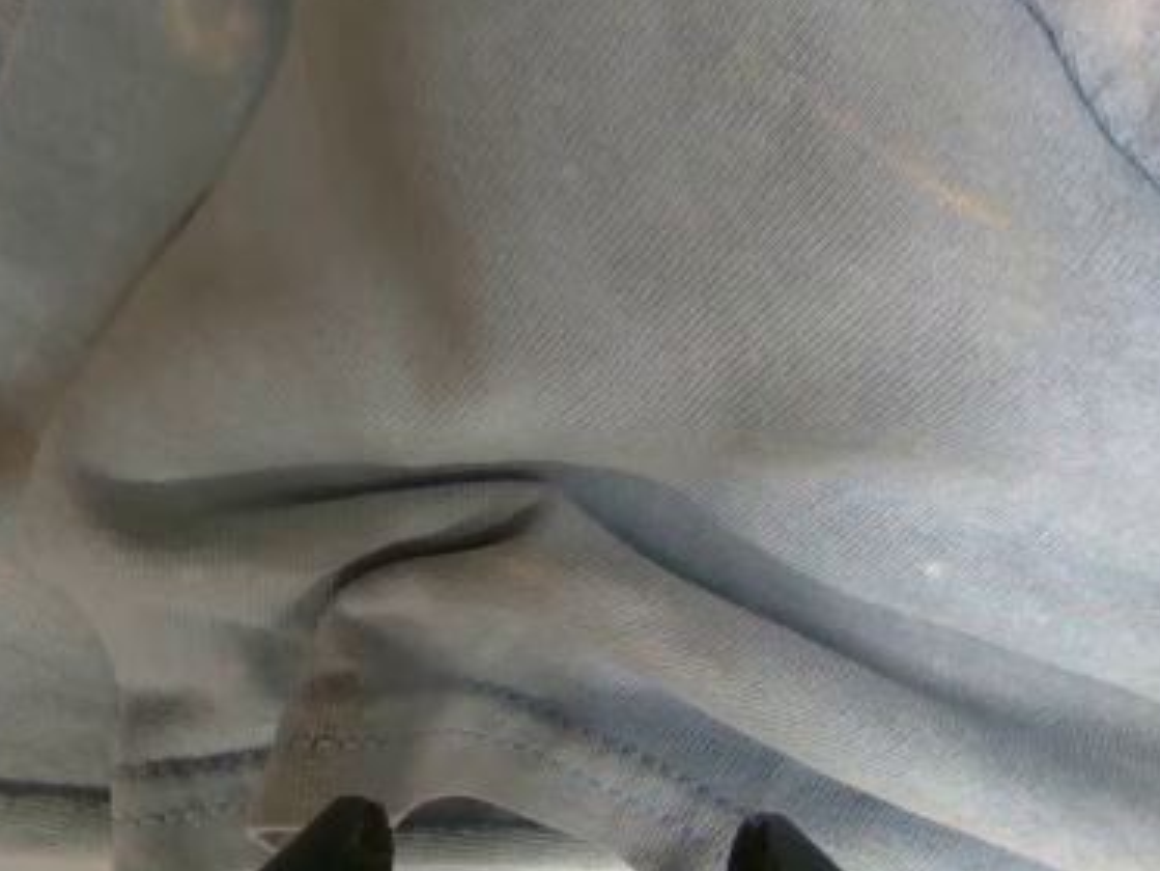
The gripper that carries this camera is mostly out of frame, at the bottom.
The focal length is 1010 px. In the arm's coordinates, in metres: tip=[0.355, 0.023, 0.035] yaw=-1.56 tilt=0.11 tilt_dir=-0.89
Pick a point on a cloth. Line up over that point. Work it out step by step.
Cloth: pixel (620, 384)
Spot straight below the gripper: (537, 676)
Offset right in the image ≈ 0.008 m
Offset up in the image ≈ 0.038 m
Image right, in the arm's axes = (cos(yaw), sin(yaw)) = (cos(-1.56), sin(-1.56)) = (0.011, -1.000)
Image up, in the arm's axes = (-sin(yaw), cos(yaw)) = (1.000, 0.011)
Move = offset right × image right + offset up × image up = 0.008 × (0.011, -1.000) + 0.038 × (1.000, 0.011) = (0.038, -0.008) m
Goal = tip + move = (0.355, 0.023) + (0.038, -0.008) = (0.393, 0.015) m
Length of the move = √(0.038² + (-0.008)²) = 0.039 m
Already lined up (within 0.02 m)? 0.039 ≥ 0.02, so no
